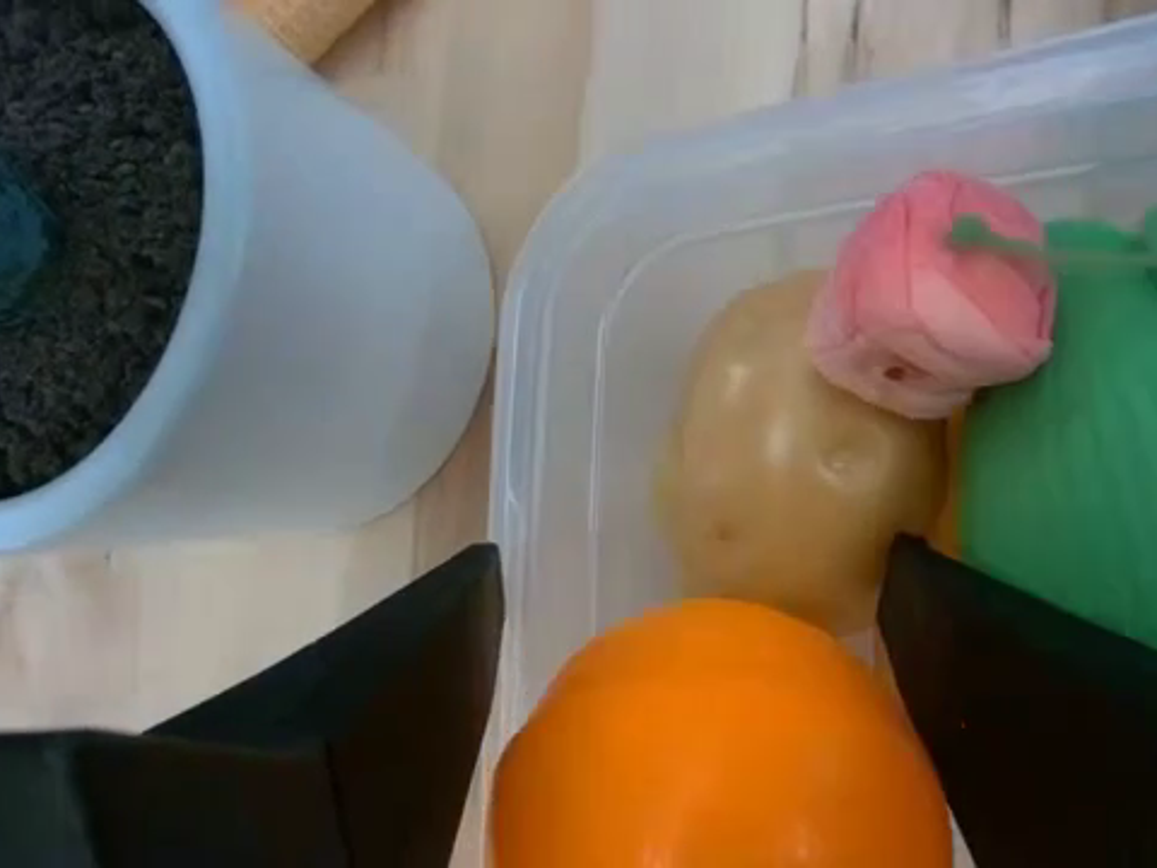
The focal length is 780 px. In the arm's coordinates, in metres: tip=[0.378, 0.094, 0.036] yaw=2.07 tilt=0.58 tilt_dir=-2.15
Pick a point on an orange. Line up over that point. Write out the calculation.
Orange: pixel (714, 734)
Spot straight below the gripper: (689, 578)
Offset right in the picture ~ 0.009 m
Offset up in the picture ~ -0.014 m
Picture right, in the arm's axes = (cos(yaw), sin(yaw)) = (cos(2.07), sin(2.07)) = (-0.479, 0.878)
Picture up, in the arm's axes = (-sin(yaw), cos(yaw)) = (-0.878, -0.479)
Move = offset right * picture right + offset up * picture up = 0.009 * (-0.479, 0.878) + (-0.014) * (-0.878, -0.479) = (0.008, 0.015) m
Goal = tip + move = (0.378, 0.094) + (0.008, 0.015) = (0.386, 0.109) m
Length of the move = sqrt(0.008**2 + 0.015**2) = 0.017 m
Lined up before moving (within 0.02 m)? 0.017 < 0.02, so yes
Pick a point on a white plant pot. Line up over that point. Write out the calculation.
White plant pot: pixel (198, 317)
Spot straight below the gripper: (689, 578)
Offset right in the picture ~ -0.055 m
Offset up in the picture ~ 0.033 m
Picture right, in the arm's axes = (cos(yaw), sin(yaw)) = (cos(2.07), sin(2.07)) = (-0.479, 0.878)
Picture up, in the arm's axes = (-sin(yaw), cos(yaw)) = (-0.878, -0.479)
Move = offset right * picture right + offset up * picture up = -0.055 * (-0.479, 0.878) + 0.033 * (-0.878, -0.479) = (-0.003, -0.064) m
Goal = tip + move = (0.378, 0.094) + (-0.003, -0.064) = (0.375, 0.030) m
Length of the move = sqrt((-0.003)**2 + (-0.064)**2) = 0.064 m
Lined up before moving (within 0.02 m)? 0.064 >= 0.02, so no
